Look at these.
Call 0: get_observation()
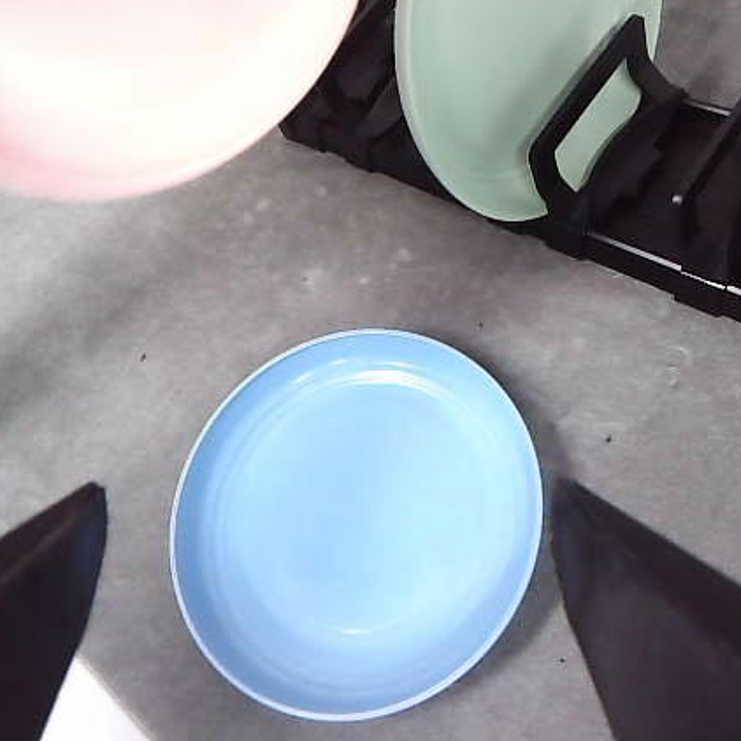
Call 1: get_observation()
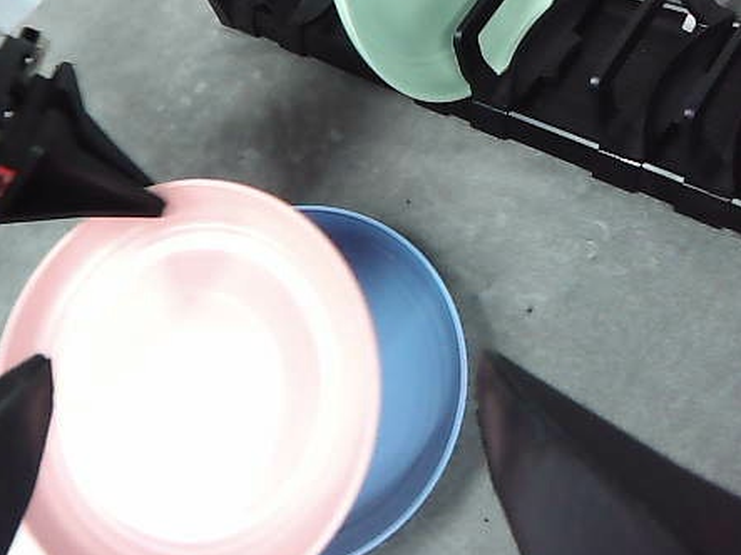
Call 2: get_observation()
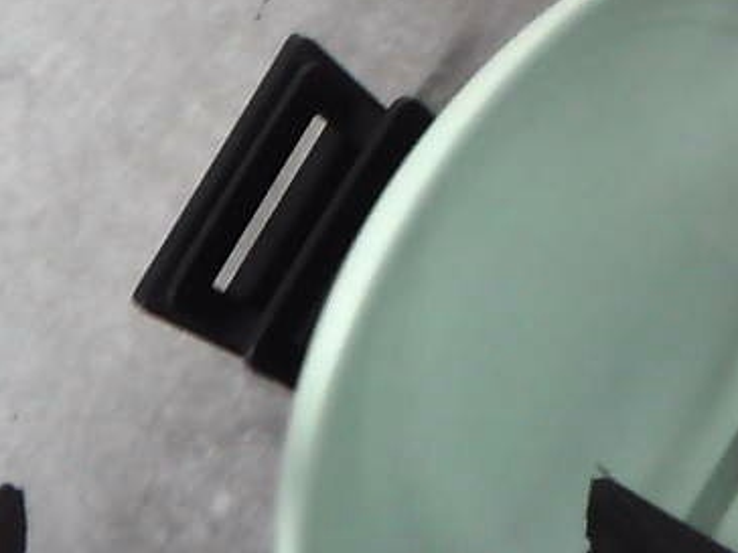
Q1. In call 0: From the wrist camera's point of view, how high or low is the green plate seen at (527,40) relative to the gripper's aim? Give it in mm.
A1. 56 up

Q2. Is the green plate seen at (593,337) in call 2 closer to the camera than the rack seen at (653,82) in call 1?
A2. yes

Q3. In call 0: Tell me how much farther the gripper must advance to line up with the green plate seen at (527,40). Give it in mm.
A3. 356

